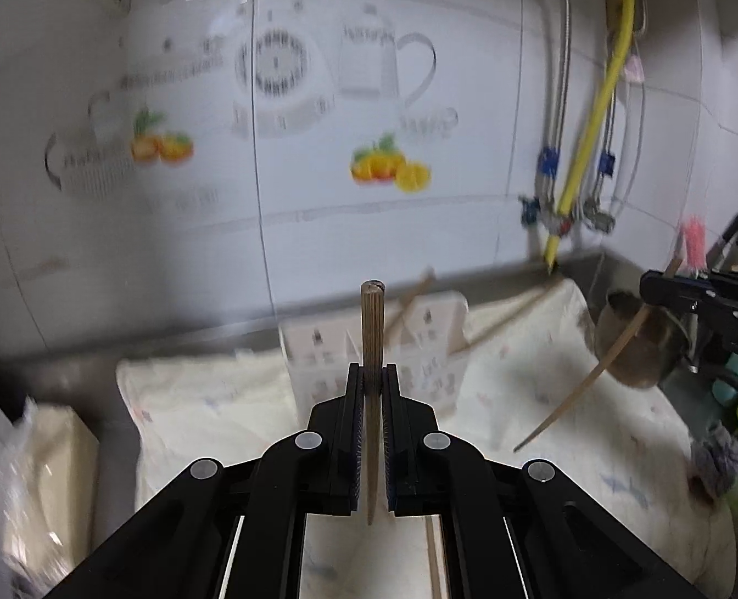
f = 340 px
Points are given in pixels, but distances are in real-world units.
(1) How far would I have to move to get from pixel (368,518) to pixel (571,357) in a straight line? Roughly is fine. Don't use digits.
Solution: Four hundred two millimetres.
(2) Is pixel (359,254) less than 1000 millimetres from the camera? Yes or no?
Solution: Yes.
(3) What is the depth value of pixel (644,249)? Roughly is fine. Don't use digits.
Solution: Four hundred ninety-six millimetres.
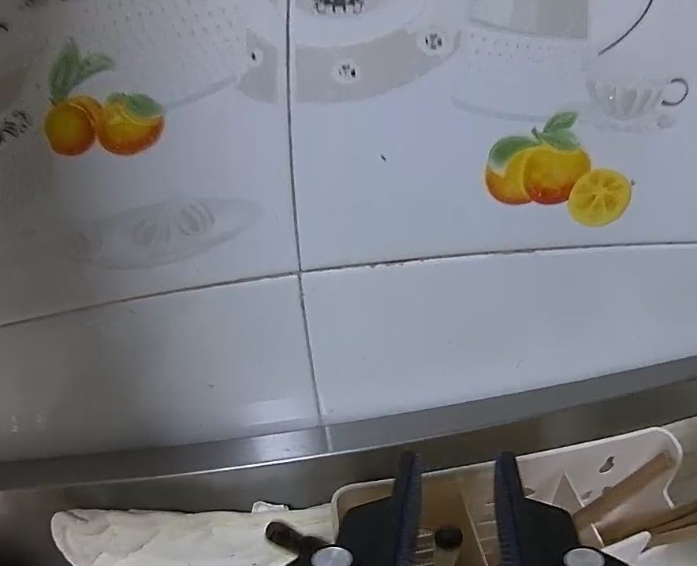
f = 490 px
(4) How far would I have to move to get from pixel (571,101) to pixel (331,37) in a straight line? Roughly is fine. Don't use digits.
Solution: One hundred twenty-nine millimetres.
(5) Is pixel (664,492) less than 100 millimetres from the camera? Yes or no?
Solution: No.
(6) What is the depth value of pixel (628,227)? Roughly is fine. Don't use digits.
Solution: Two hundred seventy millimetres.
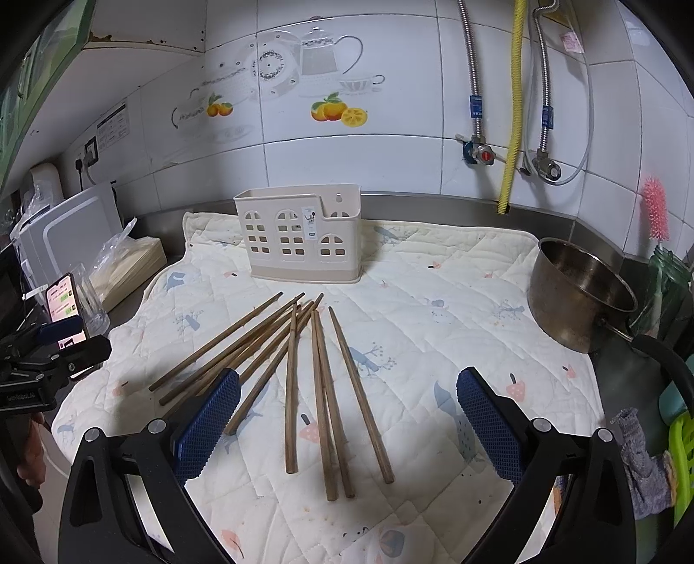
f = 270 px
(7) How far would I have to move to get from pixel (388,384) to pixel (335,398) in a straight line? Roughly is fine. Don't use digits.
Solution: Fifty-four millimetres.
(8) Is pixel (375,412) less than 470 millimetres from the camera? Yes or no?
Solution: Yes.
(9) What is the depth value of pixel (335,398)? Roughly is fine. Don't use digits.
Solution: Two hundred forty-six millimetres.
